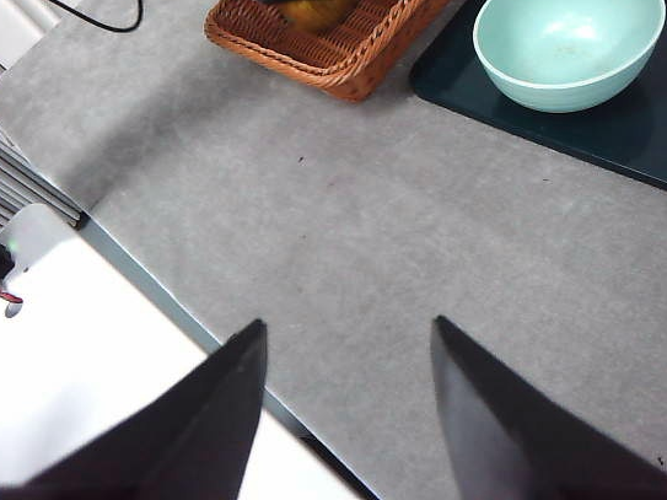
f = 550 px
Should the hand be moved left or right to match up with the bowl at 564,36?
right
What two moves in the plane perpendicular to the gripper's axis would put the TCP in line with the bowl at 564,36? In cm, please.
right by 16.5 and up by 3.8
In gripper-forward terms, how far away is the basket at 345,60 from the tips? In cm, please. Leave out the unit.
32.4
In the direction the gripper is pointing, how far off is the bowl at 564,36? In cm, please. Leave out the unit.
33.5
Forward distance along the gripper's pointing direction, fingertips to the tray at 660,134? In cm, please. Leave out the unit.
25.3
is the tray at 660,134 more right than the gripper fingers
yes
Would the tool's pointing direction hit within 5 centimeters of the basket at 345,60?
yes
